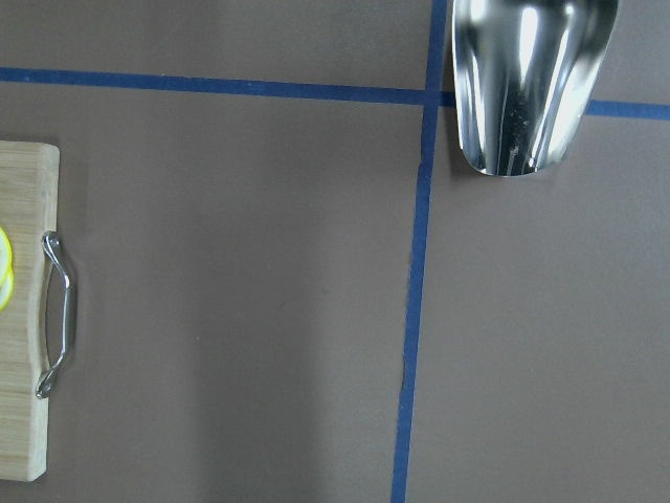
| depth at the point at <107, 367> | 35.3 cm |
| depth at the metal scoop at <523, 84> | 30.8 cm |
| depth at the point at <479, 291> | 33.6 cm |
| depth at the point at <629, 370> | 33.4 cm |
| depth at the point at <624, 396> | 33.5 cm |
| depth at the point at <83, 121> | 34.5 cm |
